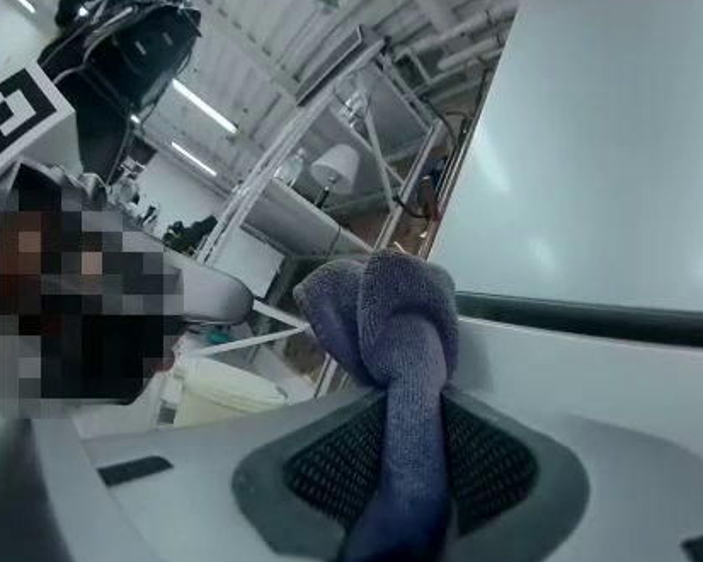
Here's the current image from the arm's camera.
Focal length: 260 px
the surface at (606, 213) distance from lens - 0.080 m
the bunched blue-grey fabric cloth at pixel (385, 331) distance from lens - 0.101 m
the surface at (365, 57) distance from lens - 0.989 m
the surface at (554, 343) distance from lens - 0.081 m
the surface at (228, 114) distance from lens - 3.771 m
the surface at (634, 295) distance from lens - 0.060 m
